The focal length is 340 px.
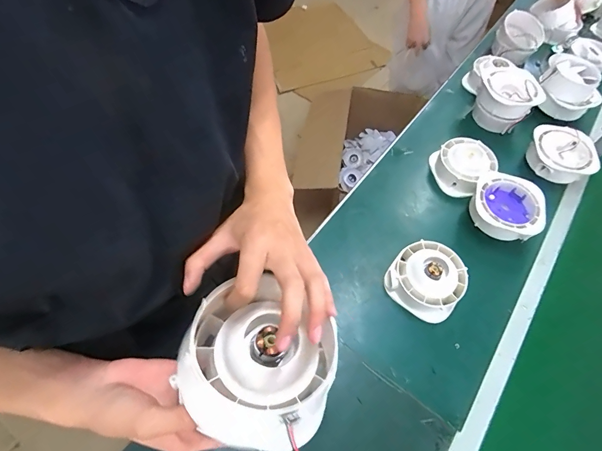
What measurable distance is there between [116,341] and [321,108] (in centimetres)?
164.6

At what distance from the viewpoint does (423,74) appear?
136.4 cm

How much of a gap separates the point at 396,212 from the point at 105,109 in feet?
2.095

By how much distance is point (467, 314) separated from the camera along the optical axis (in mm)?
642

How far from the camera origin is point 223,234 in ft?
1.074

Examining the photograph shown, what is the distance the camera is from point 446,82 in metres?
0.997

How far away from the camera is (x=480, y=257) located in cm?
70.6

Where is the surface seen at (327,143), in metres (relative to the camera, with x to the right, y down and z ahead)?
(0.138, -0.422, 1.751)

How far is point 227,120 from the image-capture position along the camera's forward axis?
0.286m

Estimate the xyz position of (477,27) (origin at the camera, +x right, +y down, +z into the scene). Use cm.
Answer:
(67.2, -75.3, 126.5)

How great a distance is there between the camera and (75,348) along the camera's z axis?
32.7cm

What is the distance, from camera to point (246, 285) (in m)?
0.286

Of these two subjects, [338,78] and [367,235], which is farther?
[338,78]

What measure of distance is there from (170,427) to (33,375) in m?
0.131

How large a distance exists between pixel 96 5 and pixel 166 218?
5.62 inches

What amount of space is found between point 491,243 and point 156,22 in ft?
2.412

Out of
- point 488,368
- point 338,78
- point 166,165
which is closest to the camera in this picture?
point 166,165

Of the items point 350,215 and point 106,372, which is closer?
point 106,372

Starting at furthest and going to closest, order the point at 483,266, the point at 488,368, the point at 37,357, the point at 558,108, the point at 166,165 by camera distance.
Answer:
1. the point at 558,108
2. the point at 483,266
3. the point at 488,368
4. the point at 37,357
5. the point at 166,165

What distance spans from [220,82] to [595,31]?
4.643ft

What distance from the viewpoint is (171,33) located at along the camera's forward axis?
0.219 m

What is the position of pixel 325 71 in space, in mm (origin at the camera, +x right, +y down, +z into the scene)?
(176, -1096, 2446)

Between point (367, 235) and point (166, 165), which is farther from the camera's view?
point (367, 235)
